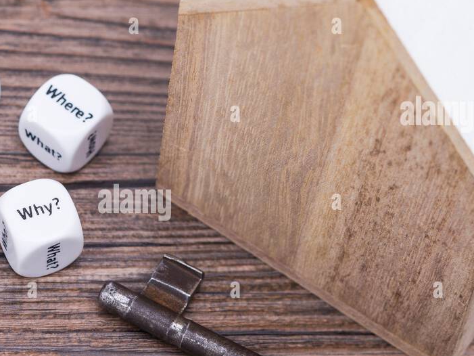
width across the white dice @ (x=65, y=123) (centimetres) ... 1.8
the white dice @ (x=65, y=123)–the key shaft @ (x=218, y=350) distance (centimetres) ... 5.8
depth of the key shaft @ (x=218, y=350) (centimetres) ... 29.1
